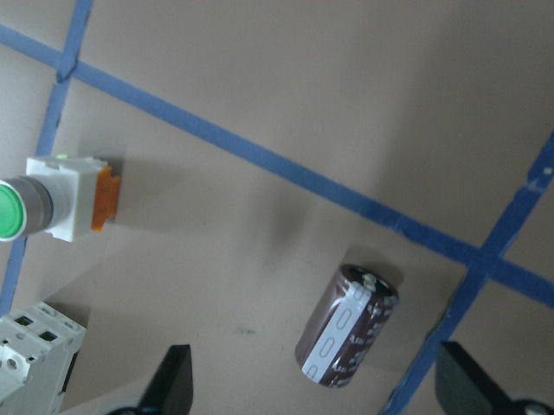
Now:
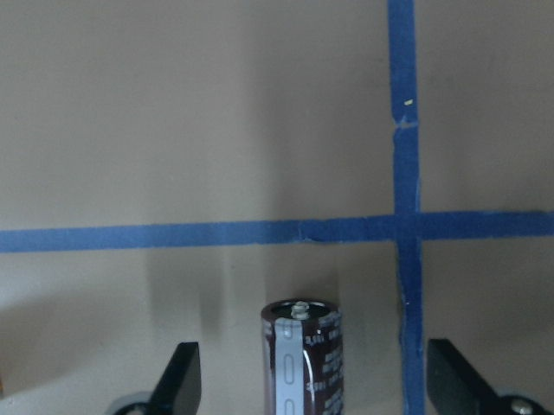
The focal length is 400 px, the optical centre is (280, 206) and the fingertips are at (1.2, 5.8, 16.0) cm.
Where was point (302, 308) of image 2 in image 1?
[371, 280]
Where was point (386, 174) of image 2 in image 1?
[493, 216]
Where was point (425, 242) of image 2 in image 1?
[491, 280]
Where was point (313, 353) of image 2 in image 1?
[368, 318]
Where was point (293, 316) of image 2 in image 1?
[364, 285]
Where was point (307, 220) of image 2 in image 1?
[408, 218]
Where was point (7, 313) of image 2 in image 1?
[144, 164]
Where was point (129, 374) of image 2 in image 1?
[211, 255]
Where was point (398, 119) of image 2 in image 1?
[530, 180]
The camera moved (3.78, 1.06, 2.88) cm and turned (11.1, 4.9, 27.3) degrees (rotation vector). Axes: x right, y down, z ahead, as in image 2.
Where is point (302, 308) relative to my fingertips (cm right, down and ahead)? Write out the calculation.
Match in image 1: (371, 280)
Lens distortion: small
With the camera's turn undone = (371, 280) rotated by (-11.1, -4.9, -27.3) degrees = (383, 314)
Disparity in x = 383 - 302 = 81 px
Pixels from centre = 383 - 280 = 103 px
Depth = (focal length * move right - pixels from centre * move ahead) / disparity = (400 * 3.78 - 103 * 2.88) / 81 = (1512 - 296.64) / 81 = 1215.36 / 81 = 15.0 cm
Right of the camera = (x - centre x) * depth / focal length = (302 - 280) * 15.0 / 400 = 0.8 cm
Down from the camera = (y - centre y) * depth / focal length = (308 - 206) * 15.0 / 400 = 3.8 cm
Offset = (right, down, depth) - fingertips = (0.8, 3.8, 15.0) - (1.2, 5.8, 16.0) = (-0.4, -2.0, -1.0) cm
Is that point where the fingertips would close? no
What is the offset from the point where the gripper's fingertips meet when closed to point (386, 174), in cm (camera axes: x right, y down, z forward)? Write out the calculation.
Match in image 1: (493, 216)
Lens distortion: small
With the camera's turn undone = (493, 216) rotated by (-11.1, -4.9, -27.3) degrees = (451, 202)
Disparity in x = 451 - 386 = 65 px
Pixels from centre = 451 - 280 = 171 px
Depth = (focal length * move right - pixels from centre * move ahead) / disparity = (400 * 3.78 - 171 * 2.88) / 65 = (1512 - 492.48) / 65 = 1019.52 / 65 = 15.7 cm
Right of the camera = (x - centre x) * depth / focal length = (386 - 280) * 15.7 / 400 = 4.2 cm
Down from the camera = (y - centre y) * depth / focal length = (174 - 206) * 15.7 / 400 = -1.3 cm
Offset = (right, down, depth) - fingertips = (4.2, -1.3, 15.7) - (1.2, 5.8, 16.0) = (3.0, -7.1, -0.3) cm
Is that point where the fingertips would close? no
